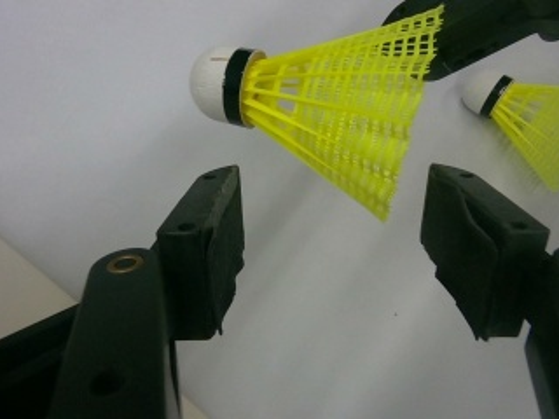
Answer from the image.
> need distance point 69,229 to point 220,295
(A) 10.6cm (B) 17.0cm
(B) 17.0cm
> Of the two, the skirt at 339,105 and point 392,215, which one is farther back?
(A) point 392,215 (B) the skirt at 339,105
(A) point 392,215
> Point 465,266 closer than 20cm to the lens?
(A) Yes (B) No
(A) Yes
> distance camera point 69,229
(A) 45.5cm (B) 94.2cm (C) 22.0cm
(C) 22.0cm
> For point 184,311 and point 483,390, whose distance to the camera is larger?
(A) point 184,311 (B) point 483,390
(B) point 483,390
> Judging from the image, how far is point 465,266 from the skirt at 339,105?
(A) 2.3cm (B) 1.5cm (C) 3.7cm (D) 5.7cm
(D) 5.7cm
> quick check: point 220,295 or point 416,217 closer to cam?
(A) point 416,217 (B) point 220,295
(B) point 220,295
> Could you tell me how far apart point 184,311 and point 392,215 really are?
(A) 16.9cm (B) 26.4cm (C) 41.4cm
(A) 16.9cm
